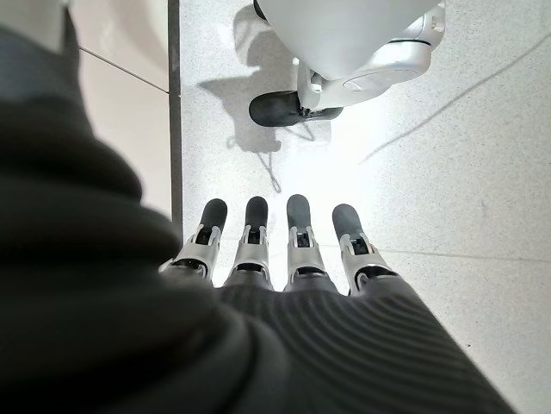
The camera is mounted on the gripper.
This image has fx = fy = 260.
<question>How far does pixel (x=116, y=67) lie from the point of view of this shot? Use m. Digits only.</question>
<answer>0.336</answer>
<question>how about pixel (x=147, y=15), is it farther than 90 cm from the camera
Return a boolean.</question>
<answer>false</answer>
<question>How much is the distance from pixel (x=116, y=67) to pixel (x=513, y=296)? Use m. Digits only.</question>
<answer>0.827</answer>
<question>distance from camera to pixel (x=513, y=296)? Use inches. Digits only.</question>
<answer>20.3</answer>
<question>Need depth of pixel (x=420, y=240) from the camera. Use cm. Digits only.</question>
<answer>52.9</answer>
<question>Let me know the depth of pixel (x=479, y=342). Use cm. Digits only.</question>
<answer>54.3</answer>
